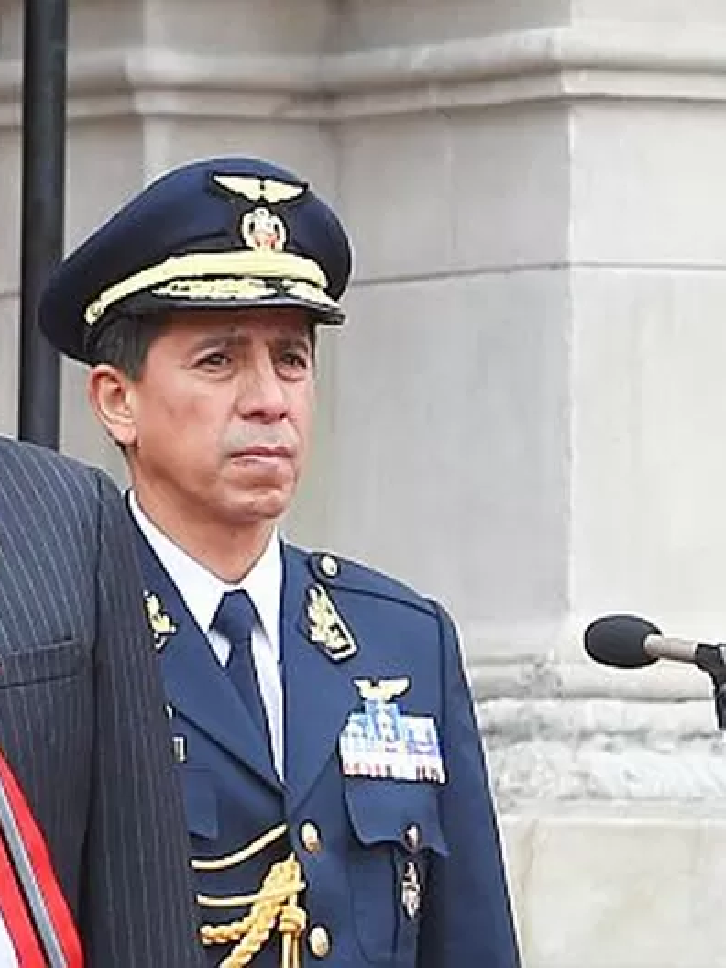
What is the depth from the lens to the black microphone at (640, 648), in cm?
1150.8
